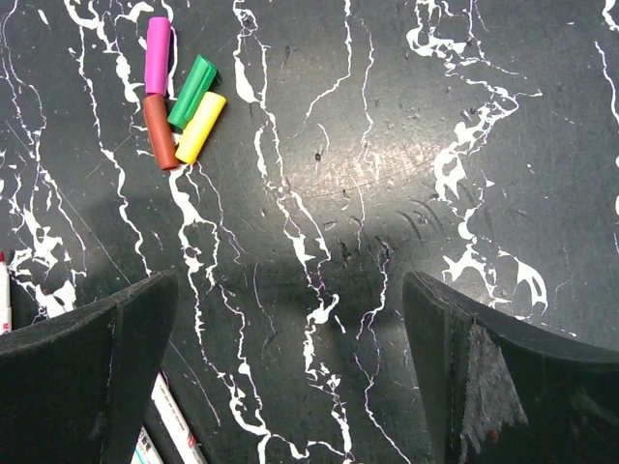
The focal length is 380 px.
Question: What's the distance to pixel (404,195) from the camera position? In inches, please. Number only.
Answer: 8.3

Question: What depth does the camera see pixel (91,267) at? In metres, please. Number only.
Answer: 0.233

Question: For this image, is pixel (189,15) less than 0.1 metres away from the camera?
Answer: No.

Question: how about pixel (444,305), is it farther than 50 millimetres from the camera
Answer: Yes.

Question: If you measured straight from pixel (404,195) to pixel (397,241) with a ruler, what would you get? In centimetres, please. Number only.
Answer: 2.5

